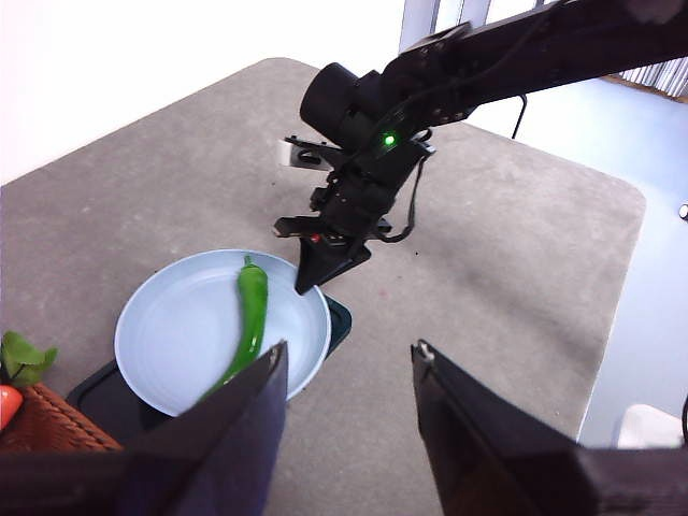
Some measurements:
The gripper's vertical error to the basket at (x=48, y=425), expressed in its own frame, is 7.7 inches down.
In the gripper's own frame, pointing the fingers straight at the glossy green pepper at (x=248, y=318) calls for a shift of 4.3 inches to the left and 6.6 inches down.
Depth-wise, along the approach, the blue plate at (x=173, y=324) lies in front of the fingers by 13.5 inches.
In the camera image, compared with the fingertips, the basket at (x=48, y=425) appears lower.
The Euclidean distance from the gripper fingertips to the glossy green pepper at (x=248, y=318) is 15.6 inches.
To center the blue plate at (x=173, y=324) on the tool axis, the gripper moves 7.4 inches to the left and 6.8 inches down.
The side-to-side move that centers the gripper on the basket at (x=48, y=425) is 9.7 inches to the left.
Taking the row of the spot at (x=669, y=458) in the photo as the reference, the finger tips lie above it.
